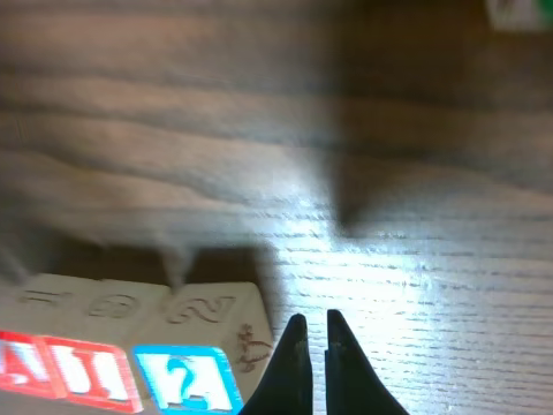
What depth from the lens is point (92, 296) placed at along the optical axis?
13.7cm

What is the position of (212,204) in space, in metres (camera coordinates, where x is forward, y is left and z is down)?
(0.121, 0.020, -0.001)

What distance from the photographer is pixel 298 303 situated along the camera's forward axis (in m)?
0.127

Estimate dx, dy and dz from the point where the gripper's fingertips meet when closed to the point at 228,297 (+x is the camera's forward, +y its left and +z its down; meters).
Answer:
(0.029, 0.023, -0.005)

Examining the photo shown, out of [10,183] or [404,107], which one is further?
[10,183]

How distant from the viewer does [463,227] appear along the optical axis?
0.100 m

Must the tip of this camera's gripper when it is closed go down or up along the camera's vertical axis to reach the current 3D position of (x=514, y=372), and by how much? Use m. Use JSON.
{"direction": "down", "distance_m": 0.019}

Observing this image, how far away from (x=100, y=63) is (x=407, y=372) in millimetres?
139

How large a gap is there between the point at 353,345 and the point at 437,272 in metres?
0.048

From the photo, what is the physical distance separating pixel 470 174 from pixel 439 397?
0.083m

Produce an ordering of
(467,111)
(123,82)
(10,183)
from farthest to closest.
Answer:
(10,183), (123,82), (467,111)

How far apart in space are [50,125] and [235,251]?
0.238ft

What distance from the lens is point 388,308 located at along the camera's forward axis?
118mm

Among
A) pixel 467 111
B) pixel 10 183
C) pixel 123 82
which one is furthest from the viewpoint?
pixel 10 183

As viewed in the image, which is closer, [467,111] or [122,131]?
[467,111]

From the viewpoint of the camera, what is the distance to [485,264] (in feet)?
0.338

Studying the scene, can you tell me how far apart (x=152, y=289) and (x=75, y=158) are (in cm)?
5.2

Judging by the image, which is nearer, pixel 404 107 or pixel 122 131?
pixel 404 107

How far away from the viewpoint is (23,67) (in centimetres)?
12.0

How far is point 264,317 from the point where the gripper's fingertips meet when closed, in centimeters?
3.7

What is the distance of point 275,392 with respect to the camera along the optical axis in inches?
2.38

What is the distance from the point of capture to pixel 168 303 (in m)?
0.129

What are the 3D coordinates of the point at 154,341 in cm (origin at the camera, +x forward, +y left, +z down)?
(11.1, 3.5, 3.9)

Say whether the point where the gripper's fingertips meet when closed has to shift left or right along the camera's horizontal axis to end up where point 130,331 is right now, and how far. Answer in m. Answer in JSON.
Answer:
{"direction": "left", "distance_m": 0.052}

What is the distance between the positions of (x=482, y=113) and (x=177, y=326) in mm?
103

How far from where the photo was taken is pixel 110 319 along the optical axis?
0.125m

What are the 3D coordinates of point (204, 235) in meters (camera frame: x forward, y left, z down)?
(0.127, 0.024, 0.009)
